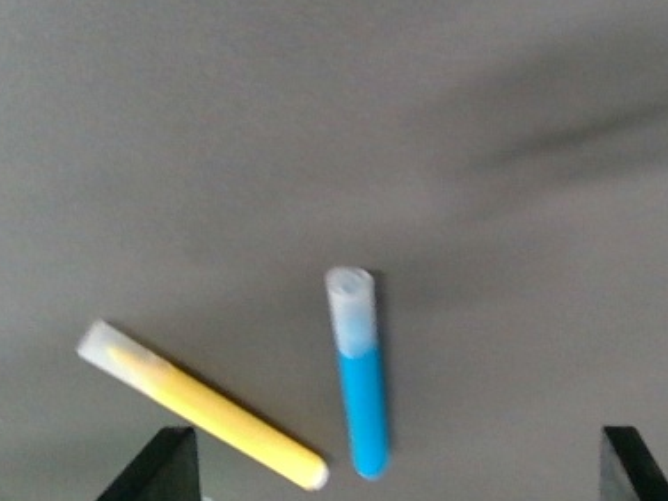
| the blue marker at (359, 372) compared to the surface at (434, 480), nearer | the blue marker at (359, 372) |
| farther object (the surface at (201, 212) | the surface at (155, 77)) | the surface at (201, 212) |
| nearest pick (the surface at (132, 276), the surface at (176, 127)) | the surface at (176, 127) |
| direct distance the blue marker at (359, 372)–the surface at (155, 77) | 13.2 cm |
